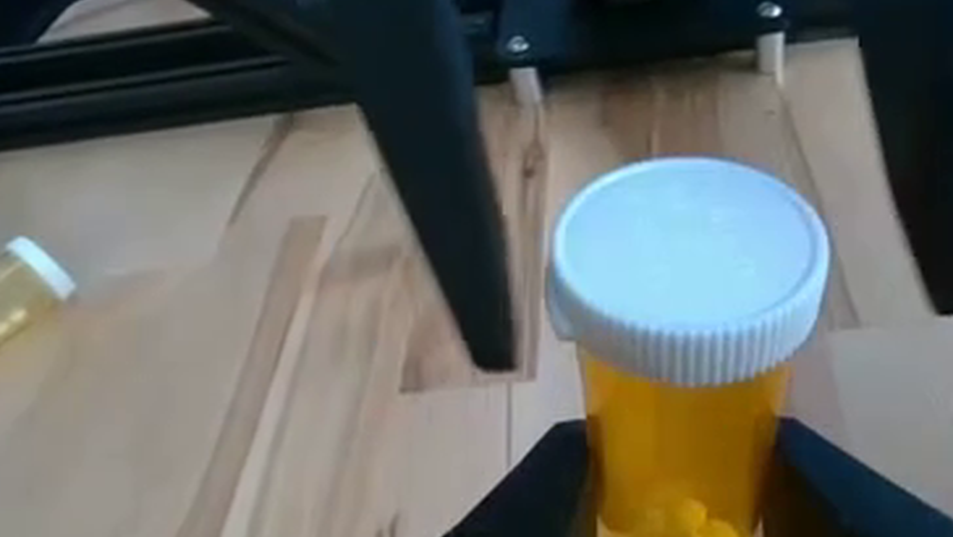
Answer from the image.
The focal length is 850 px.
Moving a pointer leftward across the image, is the yellow-orange medicine bottle at pixel column 24, row 284 reached after the white cap at pixel column 687, row 239? -> yes
If a background remover erased everything farther away than the nearer of the white cap at pixel column 687, row 239 and the yellow-orange medicine bottle at pixel column 24, row 284, would the white cap at pixel column 687, row 239 survive? -> yes
Drawing a vertical line through the yellow-orange medicine bottle at pixel column 24, row 284, how many of the white cap at pixel column 687, row 239 and the yellow-orange medicine bottle at pixel column 24, row 284 lie strictly to its left in the picture: one or none? -> none
